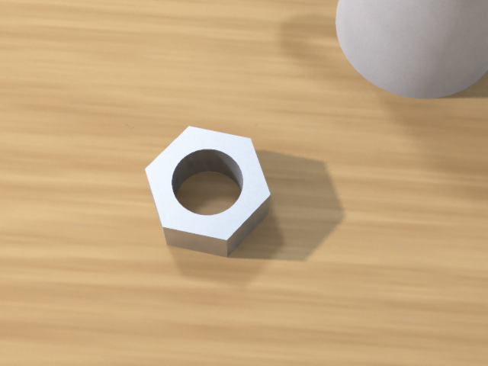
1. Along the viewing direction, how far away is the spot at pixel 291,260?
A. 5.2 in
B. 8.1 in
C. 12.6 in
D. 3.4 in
C. 12.6 in
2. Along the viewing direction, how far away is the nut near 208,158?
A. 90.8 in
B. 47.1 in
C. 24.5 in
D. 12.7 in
D. 12.7 in
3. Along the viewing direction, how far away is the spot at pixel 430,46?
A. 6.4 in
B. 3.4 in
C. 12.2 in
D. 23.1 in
C. 12.2 in
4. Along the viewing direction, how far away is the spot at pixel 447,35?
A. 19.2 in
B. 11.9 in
B. 11.9 in
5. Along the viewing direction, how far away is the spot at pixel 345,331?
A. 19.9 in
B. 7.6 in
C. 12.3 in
C. 12.3 in
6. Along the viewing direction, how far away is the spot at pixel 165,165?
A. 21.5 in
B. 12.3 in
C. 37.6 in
B. 12.3 in
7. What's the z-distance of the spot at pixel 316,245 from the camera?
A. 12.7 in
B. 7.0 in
A. 12.7 in
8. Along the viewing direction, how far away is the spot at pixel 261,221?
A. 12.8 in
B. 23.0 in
A. 12.8 in
